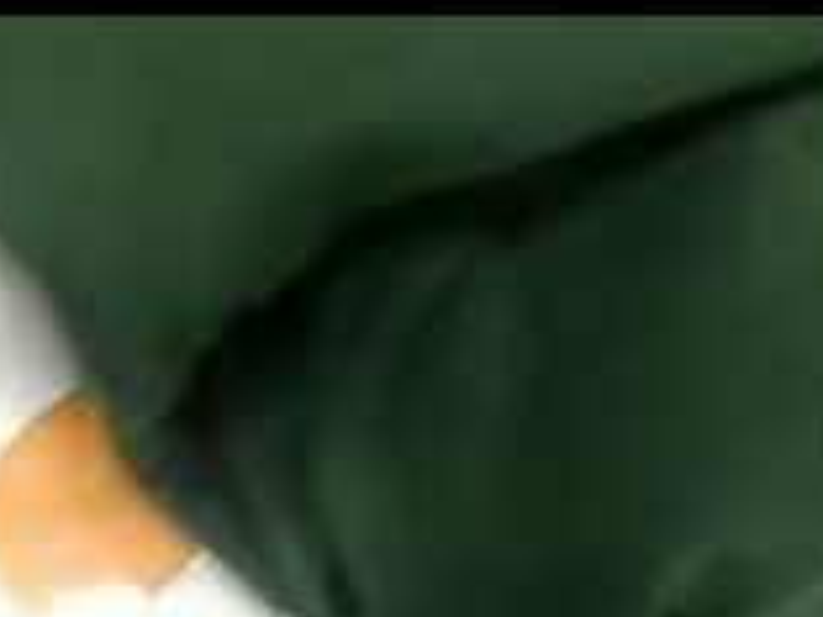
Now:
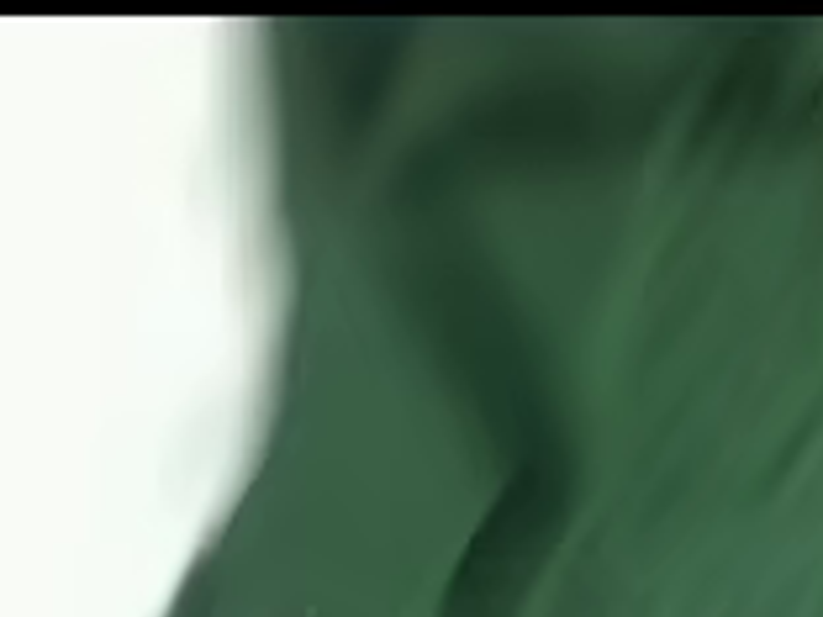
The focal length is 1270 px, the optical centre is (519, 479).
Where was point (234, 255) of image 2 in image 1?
out of view
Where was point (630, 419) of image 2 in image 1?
out of view
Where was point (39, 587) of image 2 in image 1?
out of view
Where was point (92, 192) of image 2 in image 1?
out of view
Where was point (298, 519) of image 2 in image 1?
out of view
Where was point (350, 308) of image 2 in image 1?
out of view
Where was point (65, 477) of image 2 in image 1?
out of view
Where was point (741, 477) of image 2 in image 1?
out of view
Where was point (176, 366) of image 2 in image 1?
out of view
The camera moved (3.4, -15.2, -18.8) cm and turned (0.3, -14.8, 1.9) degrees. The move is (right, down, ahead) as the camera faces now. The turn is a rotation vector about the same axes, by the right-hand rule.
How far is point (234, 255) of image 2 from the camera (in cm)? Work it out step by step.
Same point in image 1: out of view, so can't triangulate
Depth ~ 28.4 cm
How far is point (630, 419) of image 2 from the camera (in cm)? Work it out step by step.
Same point in image 1: out of view, so can't triangulate
Depth ~ 36.0 cm
